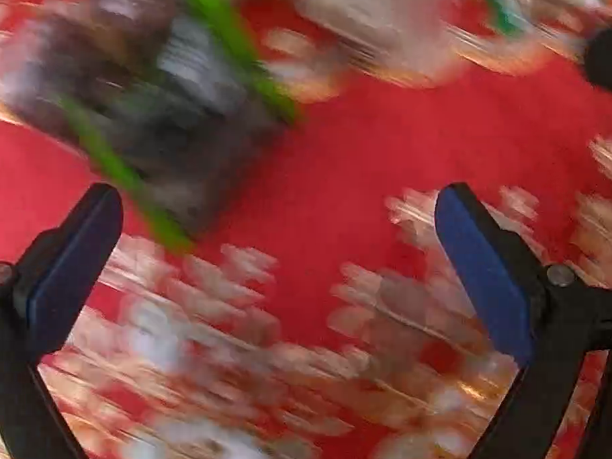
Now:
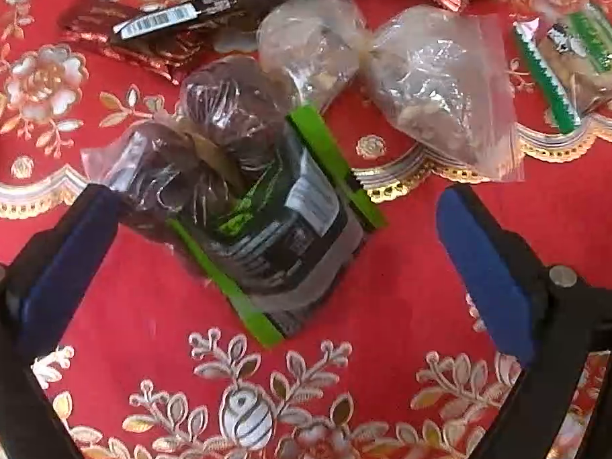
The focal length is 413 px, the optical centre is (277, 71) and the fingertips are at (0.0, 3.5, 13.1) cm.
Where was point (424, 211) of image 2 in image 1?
[346, 111]
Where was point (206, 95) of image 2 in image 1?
out of view
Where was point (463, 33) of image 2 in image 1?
out of view
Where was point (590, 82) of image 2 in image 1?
out of view
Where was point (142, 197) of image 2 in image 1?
[43, 88]
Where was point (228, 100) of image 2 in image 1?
out of view
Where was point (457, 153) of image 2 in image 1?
[380, 47]
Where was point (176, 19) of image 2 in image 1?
out of view
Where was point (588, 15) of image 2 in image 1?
out of view
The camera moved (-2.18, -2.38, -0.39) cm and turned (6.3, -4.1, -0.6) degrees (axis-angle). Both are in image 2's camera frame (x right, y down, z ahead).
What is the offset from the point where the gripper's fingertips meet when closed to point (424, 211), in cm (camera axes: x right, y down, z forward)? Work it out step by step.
Same point in image 1: (346, 111)
Lens distortion: too large to triangulate
Depth by eye ≈ 14.7 cm
Right of the camera ≈ 5.7 cm
Down from the camera ≈ 5.4 cm
Offset = (right, down, depth) - fingertips = (5.7, 5.4, 14.7) - (0.0, 3.5, 13.1) = (5.7, 1.9, 1.6) cm
Between the fingers? no
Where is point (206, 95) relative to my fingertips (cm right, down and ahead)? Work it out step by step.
Same point in image 1: out of view, so can't triangulate
Depth by eye ≈ 13.2 cm
Right of the camera = (x - centre x) × depth / focal length = (206 - 277) × 13.2 / 413 = -2.3 cm
Down from the camera = (y - centre y) × depth / focal length = (95 - 71) × 13.2 / 413 = 0.8 cm
Offset = (right, down, depth) - fingertips = (-2.3, 0.8, 13.2) - (0.0, 3.5, 13.1) = (-2.3, -2.7, 0.1) cm
Between the fingers? no
